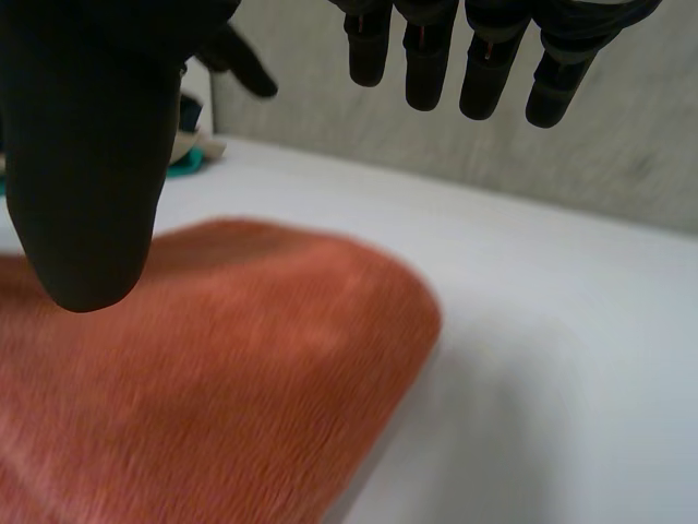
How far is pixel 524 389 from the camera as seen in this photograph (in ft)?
0.77

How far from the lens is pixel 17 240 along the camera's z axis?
0.36 m

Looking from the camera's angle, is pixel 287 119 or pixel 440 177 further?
pixel 287 119

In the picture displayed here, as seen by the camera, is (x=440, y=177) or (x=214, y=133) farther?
(x=214, y=133)

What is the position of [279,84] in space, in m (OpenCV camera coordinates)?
(-0.123, -0.325, 0.802)

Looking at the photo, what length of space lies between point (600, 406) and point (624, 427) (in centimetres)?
1.5

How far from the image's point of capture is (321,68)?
741 millimetres

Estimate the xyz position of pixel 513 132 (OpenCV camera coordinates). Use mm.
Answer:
(233, -175, 596)

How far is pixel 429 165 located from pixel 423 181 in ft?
0.11

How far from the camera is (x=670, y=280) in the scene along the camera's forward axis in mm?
386

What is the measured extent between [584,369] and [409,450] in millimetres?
131

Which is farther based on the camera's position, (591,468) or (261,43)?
(261,43)

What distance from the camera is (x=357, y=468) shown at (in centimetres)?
18.1

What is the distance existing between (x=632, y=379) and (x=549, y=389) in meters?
0.06

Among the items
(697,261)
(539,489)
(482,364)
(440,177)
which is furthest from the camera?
(440,177)

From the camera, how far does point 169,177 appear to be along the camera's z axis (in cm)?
55.9

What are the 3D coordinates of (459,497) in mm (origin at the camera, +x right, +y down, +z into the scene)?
(47, 98, 174)

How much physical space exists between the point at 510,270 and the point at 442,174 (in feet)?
1.09

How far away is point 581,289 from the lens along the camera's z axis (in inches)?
13.89

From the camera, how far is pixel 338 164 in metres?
0.73

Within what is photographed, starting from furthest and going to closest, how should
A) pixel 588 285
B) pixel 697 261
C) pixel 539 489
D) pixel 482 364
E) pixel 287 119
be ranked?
pixel 287 119
pixel 697 261
pixel 588 285
pixel 482 364
pixel 539 489

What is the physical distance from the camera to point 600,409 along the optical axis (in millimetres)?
225

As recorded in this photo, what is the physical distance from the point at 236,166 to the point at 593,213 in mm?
510
